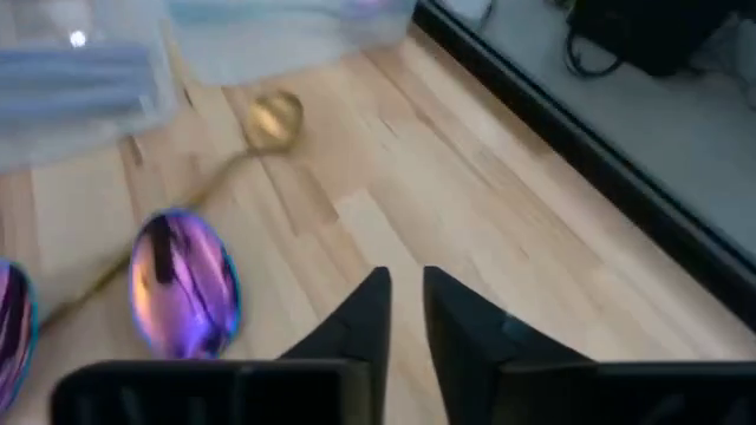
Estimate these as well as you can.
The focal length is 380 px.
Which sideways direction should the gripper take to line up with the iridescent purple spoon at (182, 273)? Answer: Left.
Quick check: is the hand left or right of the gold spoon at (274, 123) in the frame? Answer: Right.
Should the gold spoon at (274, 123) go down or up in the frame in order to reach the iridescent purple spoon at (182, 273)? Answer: Down.
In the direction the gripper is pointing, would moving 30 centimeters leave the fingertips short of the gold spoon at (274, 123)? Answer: No.
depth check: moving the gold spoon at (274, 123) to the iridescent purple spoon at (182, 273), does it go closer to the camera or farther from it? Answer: Closer.
